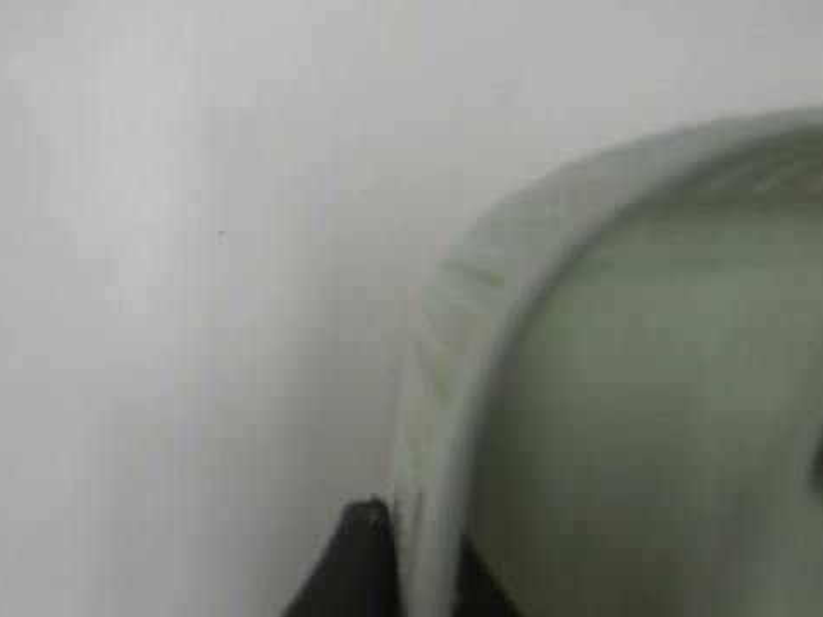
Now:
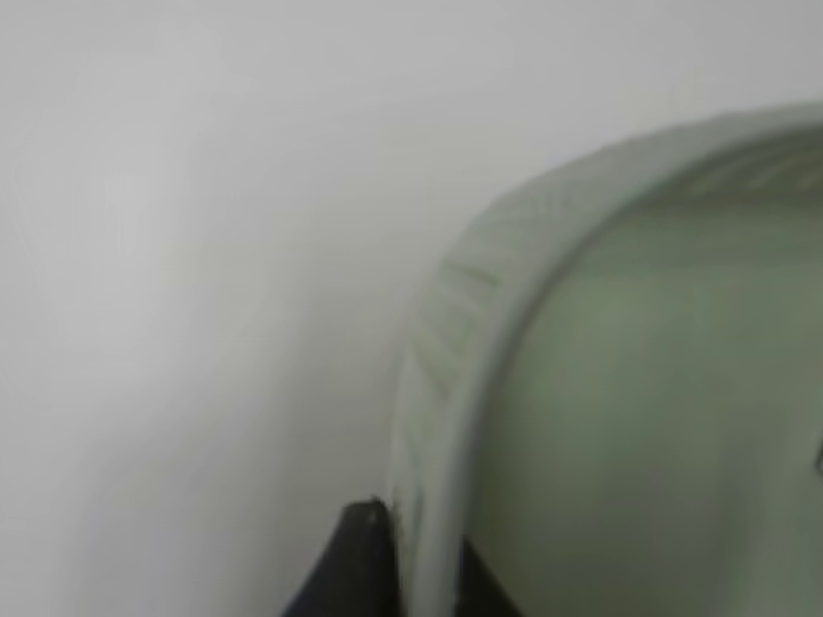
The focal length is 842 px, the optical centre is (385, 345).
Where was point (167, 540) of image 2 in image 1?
[300, 117]
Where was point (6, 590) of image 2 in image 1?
[145, 168]
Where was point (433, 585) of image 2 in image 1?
on the gripper
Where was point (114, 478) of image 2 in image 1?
[242, 51]
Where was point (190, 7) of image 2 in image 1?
out of view
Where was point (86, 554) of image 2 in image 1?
[221, 131]
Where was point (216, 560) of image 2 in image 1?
[349, 139]
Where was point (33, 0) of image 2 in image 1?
out of view
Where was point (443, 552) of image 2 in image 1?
on the gripper
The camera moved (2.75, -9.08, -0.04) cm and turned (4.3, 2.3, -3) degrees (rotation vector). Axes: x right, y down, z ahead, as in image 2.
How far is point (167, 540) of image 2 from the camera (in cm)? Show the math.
Same point in image 1: (300, 117)
Lens distortion: small
Without the rotation = (300, 117) rotated by (-4.3, -2.3, 3) degrees = (278, 178)
Parallax in y = 178 - 540 = -362 px
Pixels from centre = 178 - 345 = -167 px
Depth = (focal length × move down - pixels from centre × move ahead) / parallax = (842 × (-9.08) - (-167) × (-0.04)) / (-362) = (-7645.36 - 6.68) / (-362) = -7652.04 / (-362) = 21.1 cm
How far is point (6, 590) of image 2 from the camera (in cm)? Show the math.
Same point in image 1: (145, 168)
Lens distortion: small
Without the rotation = (145, 168) rotated by (-4.3, -2.3, 3) degrees = (120, 218)
Parallax in y = 218 - 590 = -372 px
Pixels from centre = 218 - 345 = -127 px
Depth = (focal length × move down - pixels from centre × move ahead) / parallax = (842 × (-9.08) - (-127) × (-0.04)) / (-372) = (-7645.36 - 5.08) / (-372) = -7650.44 / (-372) = 20.6 cm
